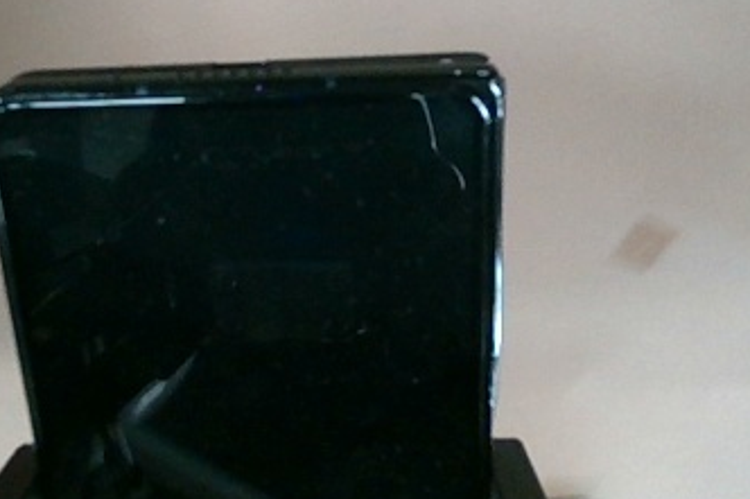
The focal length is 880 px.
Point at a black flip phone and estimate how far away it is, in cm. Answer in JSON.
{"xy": [254, 256], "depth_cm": 12.1}
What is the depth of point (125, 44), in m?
0.276
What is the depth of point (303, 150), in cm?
11.6
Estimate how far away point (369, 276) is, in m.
0.123
